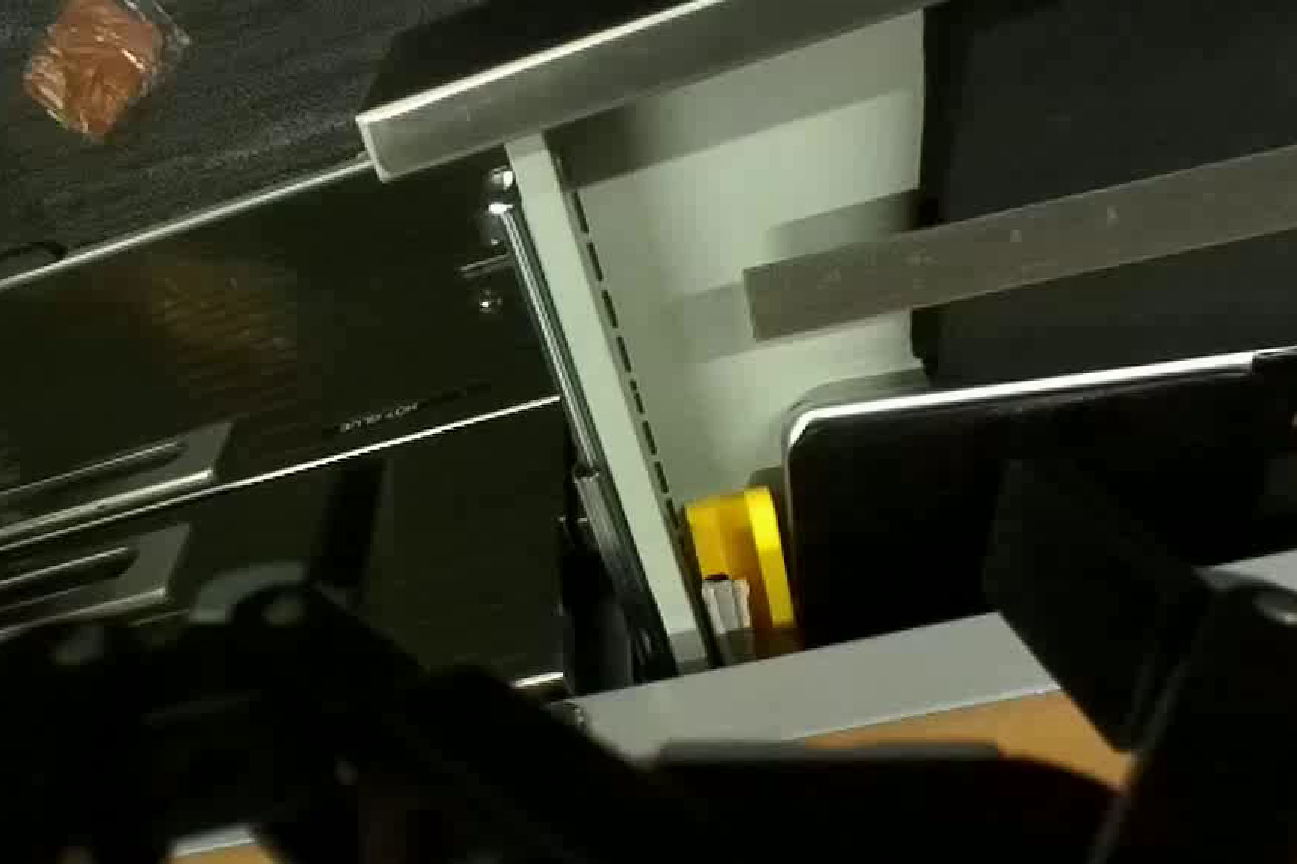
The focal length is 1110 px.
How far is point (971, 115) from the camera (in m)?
0.307
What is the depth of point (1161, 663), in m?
0.123
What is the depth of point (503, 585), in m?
0.424
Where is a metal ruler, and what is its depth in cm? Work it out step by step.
Position in the image: (1109, 230)
Edge pixels: (1097, 189), (1114, 266)
Size in pixels = √((1114 − 1097)² + (266 − 189)²) = 79 px
Physical size ≈ 2.4 cm
Depth = focal length × physical size / size in pixels = 1110 × 2.4 / 79 = 33.7 cm
